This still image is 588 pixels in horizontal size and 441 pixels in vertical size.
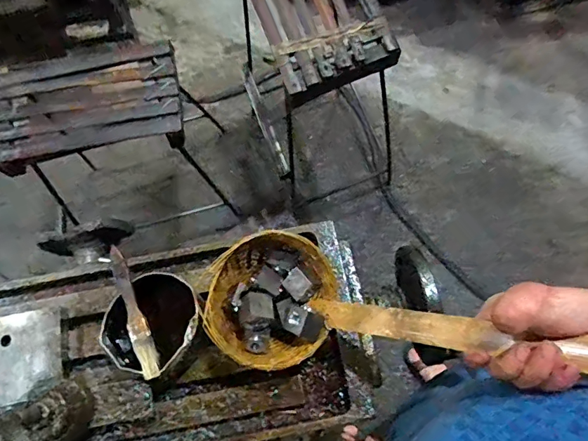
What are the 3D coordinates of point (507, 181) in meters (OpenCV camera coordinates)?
(0.694, -0.127, 1.478)

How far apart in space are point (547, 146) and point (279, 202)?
939 mm

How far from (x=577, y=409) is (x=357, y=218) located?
122.6 centimetres

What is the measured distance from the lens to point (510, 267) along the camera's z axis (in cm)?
140.6

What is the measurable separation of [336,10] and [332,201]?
68.6 cm

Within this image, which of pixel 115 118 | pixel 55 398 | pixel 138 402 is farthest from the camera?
pixel 115 118

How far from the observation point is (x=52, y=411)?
442 mm

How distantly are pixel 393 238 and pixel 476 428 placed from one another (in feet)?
3.781

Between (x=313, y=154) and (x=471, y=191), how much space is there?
52.9 centimetres

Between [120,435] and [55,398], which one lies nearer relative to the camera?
[55,398]

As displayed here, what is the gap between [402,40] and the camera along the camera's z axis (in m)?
1.669

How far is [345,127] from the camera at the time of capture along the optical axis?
5.168 ft

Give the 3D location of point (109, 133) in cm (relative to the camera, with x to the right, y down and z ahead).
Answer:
(-40.1, -18.9, 100.5)

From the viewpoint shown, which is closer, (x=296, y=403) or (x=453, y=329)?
(x=453, y=329)

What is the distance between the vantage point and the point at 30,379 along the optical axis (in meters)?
0.528

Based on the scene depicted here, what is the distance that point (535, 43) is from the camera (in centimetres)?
162.2

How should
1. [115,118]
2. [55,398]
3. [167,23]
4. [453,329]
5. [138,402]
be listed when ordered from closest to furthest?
[453,329] → [55,398] → [138,402] → [115,118] → [167,23]

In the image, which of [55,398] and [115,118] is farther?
[115,118]

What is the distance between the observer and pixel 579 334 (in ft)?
1.068

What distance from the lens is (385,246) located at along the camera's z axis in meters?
1.492

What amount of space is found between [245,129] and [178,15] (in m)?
0.641

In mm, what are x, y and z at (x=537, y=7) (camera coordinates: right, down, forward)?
(850, -745, 1589)

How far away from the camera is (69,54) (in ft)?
5.951
